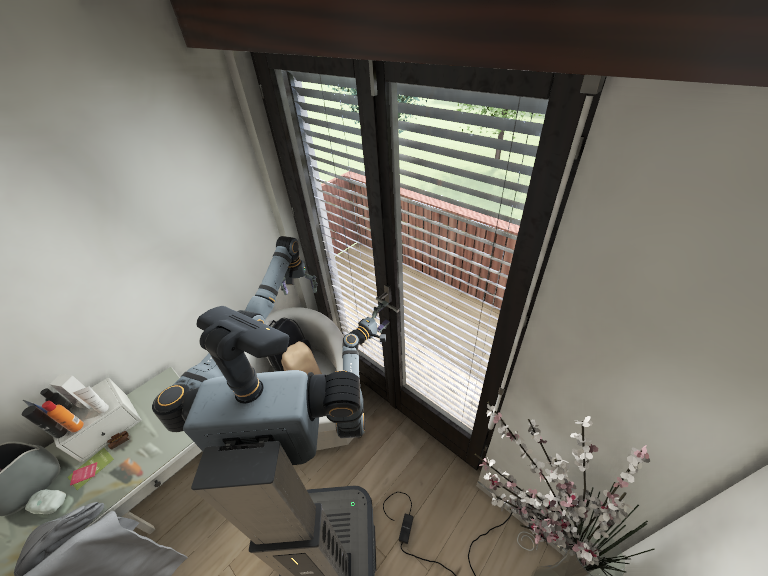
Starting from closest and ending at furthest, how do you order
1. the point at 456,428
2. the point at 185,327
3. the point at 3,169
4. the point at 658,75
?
the point at 658,75 → the point at 3,169 → the point at 185,327 → the point at 456,428

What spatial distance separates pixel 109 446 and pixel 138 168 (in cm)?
115.0

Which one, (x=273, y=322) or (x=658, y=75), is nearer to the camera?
(x=658, y=75)

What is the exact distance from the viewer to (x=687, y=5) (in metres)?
0.43

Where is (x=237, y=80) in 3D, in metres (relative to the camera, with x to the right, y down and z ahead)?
(-0.612, -0.866, 1.424)

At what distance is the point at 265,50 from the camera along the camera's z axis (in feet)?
3.28

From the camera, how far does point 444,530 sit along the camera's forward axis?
178.1 cm

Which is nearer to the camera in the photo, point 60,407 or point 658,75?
point 658,75

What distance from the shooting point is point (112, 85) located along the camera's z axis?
1.18 m

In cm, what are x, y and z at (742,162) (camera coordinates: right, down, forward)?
(59.6, -20.9, 56.7)

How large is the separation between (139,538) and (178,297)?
986 millimetres

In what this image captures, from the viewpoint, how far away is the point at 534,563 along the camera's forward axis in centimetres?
165.9

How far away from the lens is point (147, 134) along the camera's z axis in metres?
1.30

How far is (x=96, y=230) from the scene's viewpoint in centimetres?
130.8

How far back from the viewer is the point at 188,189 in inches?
58.78

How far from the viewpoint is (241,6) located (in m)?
0.97

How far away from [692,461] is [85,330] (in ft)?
7.07

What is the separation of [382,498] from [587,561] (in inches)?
46.46

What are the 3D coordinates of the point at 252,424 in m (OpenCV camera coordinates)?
(-0.301, 0.313, 0.781)

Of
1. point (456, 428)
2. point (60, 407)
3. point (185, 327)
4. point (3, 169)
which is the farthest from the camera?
point (456, 428)

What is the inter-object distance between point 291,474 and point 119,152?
1.29m

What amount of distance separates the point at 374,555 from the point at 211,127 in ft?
6.85

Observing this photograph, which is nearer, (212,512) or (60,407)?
(60,407)
